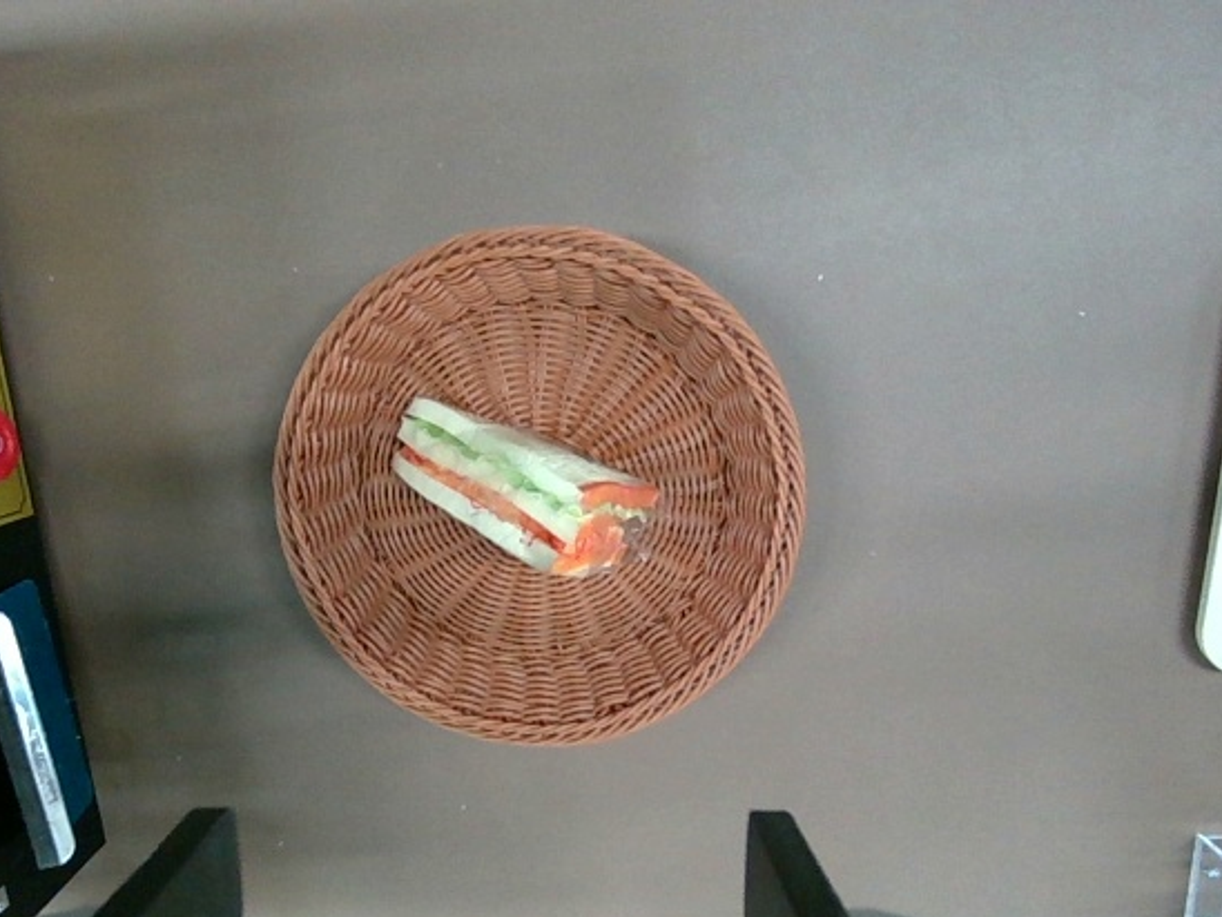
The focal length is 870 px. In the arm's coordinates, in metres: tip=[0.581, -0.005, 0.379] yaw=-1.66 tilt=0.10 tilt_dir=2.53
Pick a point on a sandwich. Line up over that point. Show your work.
Sandwich: at (525, 485)
Going straight down, the gripper lands at: (562, 519)
Gap right in the picture ≈ -0.019 m
Gap up in the picture ≈ 0.013 m
Picture right, in the arm's axes = (cos(yaw), sin(yaw)) = (cos(-1.66), sin(-1.66)) = (-0.089, -0.996)
Picture up, in the arm's axes = (-sin(yaw), cos(yaw)) = (0.996, -0.089)
Move = gap right × picture right + gap up × picture up = -0.019 × (-0.089, -0.996) + 0.013 × (0.996, -0.089) = (0.015, 0.018) m
New position = tip + move = (0.581, -0.005) + (0.015, 0.018) = (0.596, 0.013) m
Length of the move = √(0.015² + 0.018²) = 0.023 m
Lined up to begin with (within 0.02 m)? 0.023 ≥ 0.02, so no
